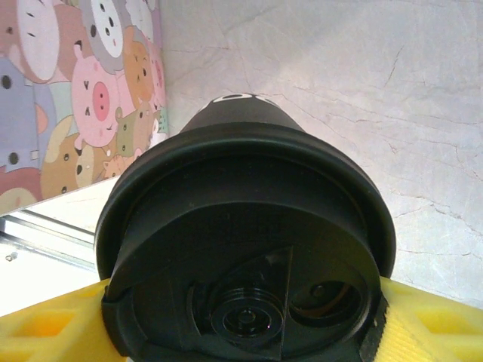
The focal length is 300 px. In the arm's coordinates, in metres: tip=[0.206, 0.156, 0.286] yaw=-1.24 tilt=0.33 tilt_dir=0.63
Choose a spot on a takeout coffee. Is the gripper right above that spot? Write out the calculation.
Takeout coffee: at (243, 227)
Where the gripper would land: (242, 293)
Gap right in the image ≈ 0.003 m
Gap up in the image ≈ 0.027 m
Image right, in the arm's axes = (cos(yaw), sin(yaw)) = (cos(-1.24), sin(-1.24)) = (0.325, -0.946)
Image up, in the arm's axes = (-sin(yaw), cos(yaw)) = (0.946, 0.325)
Move = gap right * image right + gap up * image up = 0.003 * (0.325, -0.946) + 0.027 * (0.946, 0.325) = (0.027, 0.006) m
New position = tip + move = (0.206, 0.156) + (0.027, 0.006) = (0.233, 0.162) m
Length of the move = sqrt(0.027^2 + 0.006^2) = 0.028 m
Lined up (within 0.02 m)? 0.028 >= 0.02, so no
